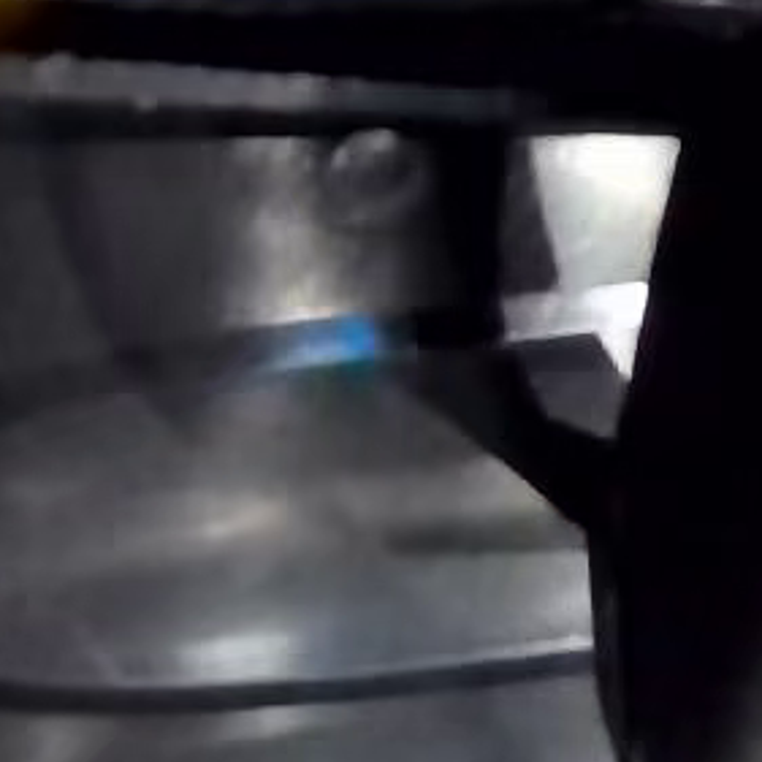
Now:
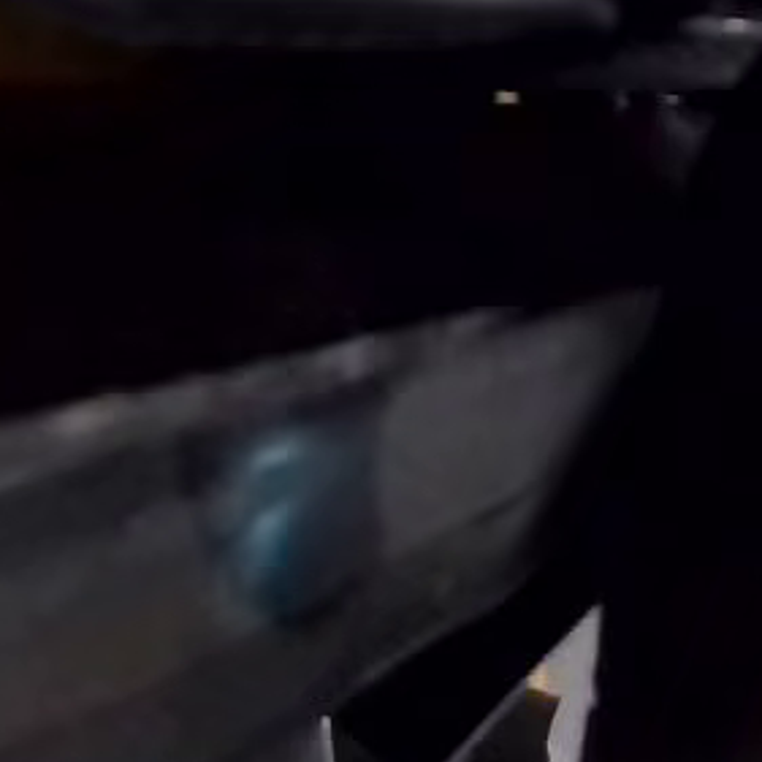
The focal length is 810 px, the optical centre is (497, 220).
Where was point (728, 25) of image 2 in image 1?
on the gripper
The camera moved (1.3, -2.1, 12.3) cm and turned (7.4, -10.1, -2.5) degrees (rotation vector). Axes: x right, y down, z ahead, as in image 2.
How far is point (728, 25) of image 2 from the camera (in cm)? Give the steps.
Match in image 1: it moves with the camera, so can't triangulate
Depth by eye ≈ 6.3 cm
